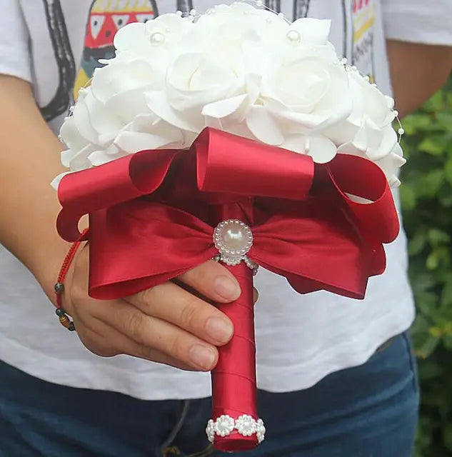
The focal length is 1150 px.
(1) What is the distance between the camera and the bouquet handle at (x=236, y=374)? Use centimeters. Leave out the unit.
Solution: 61.6
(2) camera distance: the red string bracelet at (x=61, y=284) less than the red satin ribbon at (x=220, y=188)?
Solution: No.
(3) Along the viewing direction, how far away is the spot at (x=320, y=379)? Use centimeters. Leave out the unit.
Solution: 85.8
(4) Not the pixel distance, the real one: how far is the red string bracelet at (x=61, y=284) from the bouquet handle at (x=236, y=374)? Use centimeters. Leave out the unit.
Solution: 15.0
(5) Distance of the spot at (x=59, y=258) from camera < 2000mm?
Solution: Yes.
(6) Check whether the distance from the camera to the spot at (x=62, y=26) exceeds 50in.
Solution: No.
